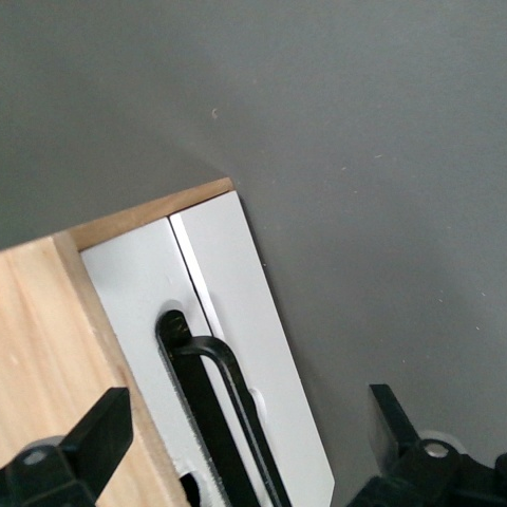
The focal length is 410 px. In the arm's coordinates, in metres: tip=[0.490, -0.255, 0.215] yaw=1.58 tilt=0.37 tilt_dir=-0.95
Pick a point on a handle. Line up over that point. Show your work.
Handle: at (218, 407)
Spot straight below the gripper: (339, 256)
Offset right in the picture ~ -0.056 m
Offset up in the picture ~ -0.064 m
Picture right, in the arm's axes = (cos(yaw), sin(yaw)) = (cos(1.58), sin(1.58)) = (-0.009, 1.000)
Picture up, in the arm's axes = (-sin(yaw), cos(yaw)) = (-1.000, -0.009)
Move = offset right * picture right + offset up * picture up = -0.056 * (-0.009, 1.000) + (-0.064) * (-1.000, -0.009) = (0.065, -0.055) m
Target = tip + move = (0.490, -0.255) + (0.065, -0.055) = (0.555, -0.310) m
Length of the move = sqrt(0.065**2 + (-0.055)**2) = 0.085 m
Already lined up (within 0.02 m)? 0.085 >= 0.02, so no
